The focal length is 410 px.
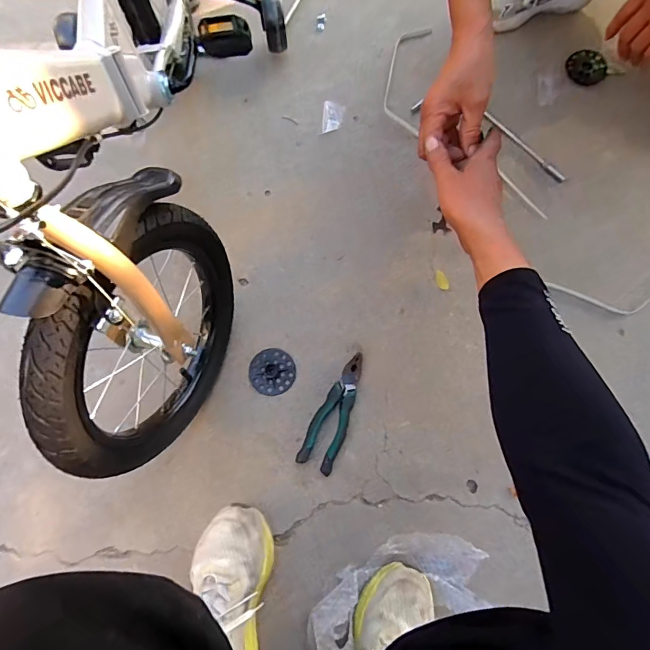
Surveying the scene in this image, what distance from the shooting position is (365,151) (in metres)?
0.742

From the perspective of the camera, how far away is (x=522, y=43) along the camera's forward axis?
2.424 feet

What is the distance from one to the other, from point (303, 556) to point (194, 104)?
80.4 cm

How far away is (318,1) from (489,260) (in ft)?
2.390

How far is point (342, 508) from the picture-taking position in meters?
0.622

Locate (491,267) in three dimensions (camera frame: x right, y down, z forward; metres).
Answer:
(0.157, -0.055, 0.382)

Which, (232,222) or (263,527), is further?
(232,222)

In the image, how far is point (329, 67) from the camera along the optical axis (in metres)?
0.775

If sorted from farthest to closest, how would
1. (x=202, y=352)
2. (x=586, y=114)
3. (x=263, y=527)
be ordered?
(x=586, y=114) → (x=202, y=352) → (x=263, y=527)

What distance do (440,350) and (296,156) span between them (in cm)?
43.6

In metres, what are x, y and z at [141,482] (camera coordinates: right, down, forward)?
(-0.290, 0.250, 0.642)

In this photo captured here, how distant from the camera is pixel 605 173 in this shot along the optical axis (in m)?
0.673

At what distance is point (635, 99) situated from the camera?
695mm

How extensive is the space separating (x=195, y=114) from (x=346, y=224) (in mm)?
352

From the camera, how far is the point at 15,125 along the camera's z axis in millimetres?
302

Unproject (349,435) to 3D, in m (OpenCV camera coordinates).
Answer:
(0.038, 0.174, 0.641)

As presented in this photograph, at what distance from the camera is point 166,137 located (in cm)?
72.9

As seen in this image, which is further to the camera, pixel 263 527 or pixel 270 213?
pixel 270 213

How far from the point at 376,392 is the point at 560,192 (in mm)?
464

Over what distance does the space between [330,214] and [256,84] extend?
30.8 centimetres

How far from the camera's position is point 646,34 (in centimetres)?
44.1

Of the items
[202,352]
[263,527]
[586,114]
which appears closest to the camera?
[263,527]
